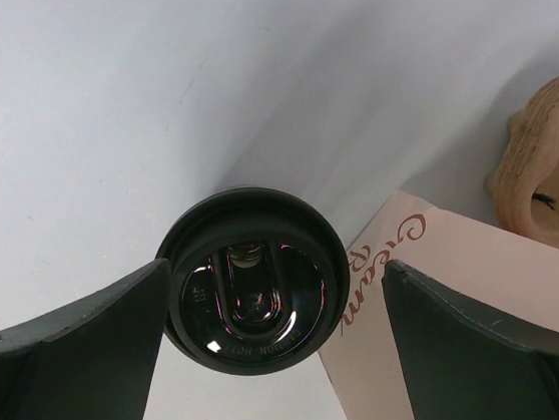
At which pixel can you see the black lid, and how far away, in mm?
(x=252, y=309), 163 mm
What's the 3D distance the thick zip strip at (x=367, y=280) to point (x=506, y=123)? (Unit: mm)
This photo doesn't show any thick zip strip.
